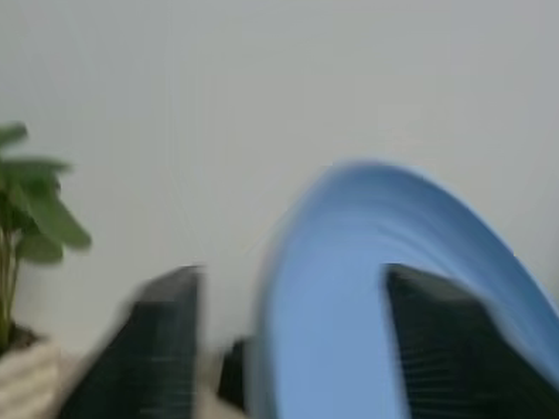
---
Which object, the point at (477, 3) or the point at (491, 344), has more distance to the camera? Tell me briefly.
I think the point at (477, 3).
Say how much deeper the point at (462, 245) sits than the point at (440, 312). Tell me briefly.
193 millimeters farther.
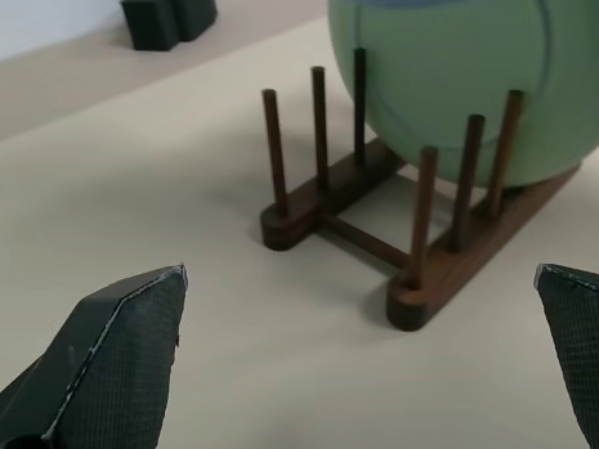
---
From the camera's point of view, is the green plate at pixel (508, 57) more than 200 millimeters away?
yes
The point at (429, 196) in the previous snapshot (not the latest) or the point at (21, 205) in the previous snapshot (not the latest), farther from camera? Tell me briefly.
The point at (21, 205) in the previous snapshot (not the latest).
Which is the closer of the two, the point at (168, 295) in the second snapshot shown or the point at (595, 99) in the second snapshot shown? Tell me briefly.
The nearer one is the point at (168, 295) in the second snapshot shown.
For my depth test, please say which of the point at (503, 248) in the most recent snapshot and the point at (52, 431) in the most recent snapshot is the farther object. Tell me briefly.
It would be the point at (503, 248) in the most recent snapshot.
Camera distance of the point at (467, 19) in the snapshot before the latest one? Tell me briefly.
Roughly 824 millimeters from the viewpoint.
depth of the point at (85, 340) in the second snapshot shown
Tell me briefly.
67 millimeters.
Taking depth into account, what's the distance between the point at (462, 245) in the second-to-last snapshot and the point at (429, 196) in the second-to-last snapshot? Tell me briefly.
Around 33 millimeters, point to point.
